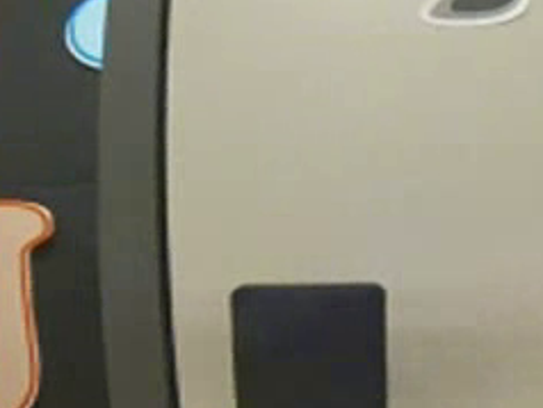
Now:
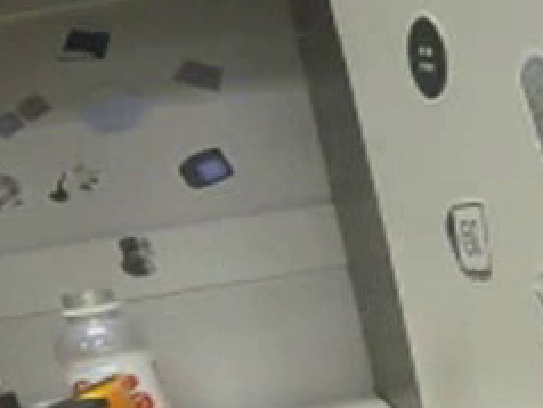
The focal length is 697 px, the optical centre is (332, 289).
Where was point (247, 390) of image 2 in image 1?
out of view
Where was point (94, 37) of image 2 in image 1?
hidden
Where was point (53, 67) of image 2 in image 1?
hidden
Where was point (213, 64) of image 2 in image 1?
out of view
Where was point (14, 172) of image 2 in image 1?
hidden
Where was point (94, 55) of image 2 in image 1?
hidden
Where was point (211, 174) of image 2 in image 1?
out of view
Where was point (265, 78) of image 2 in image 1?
out of view
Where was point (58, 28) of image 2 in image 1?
hidden
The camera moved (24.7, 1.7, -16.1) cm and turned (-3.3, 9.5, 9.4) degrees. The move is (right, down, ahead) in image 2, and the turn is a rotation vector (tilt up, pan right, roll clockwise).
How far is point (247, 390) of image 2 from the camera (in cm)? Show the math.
In image 1: out of view, so can't triangulate
Depth by eye ≈ 76.7 cm
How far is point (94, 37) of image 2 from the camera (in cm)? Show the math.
In image 1: hidden, so can't triangulate
Depth by eye ≈ 67.0 cm
